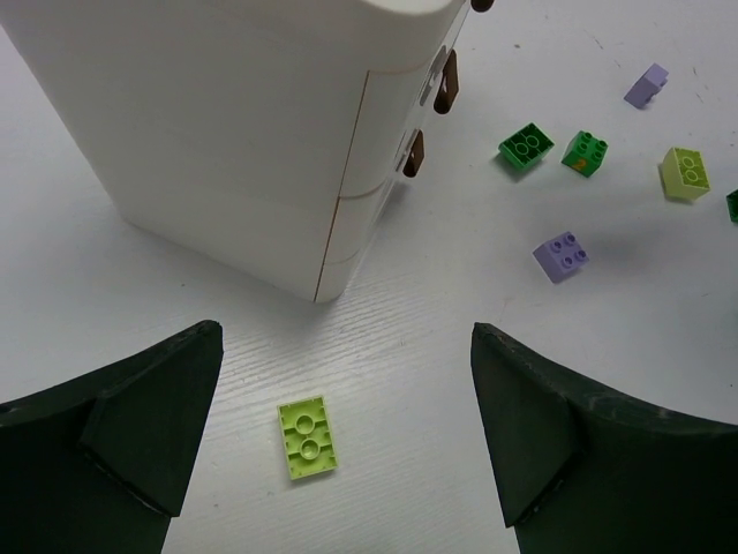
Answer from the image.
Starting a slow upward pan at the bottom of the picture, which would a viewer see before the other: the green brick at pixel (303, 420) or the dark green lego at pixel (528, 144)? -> The green brick
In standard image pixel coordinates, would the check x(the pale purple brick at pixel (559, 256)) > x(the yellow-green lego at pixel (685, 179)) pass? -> No
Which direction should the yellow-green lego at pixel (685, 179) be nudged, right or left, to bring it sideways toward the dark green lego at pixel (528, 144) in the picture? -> Left
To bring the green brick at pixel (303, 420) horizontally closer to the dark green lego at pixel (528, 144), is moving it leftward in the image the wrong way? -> Yes
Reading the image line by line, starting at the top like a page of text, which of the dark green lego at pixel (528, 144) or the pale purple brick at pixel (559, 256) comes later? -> The pale purple brick
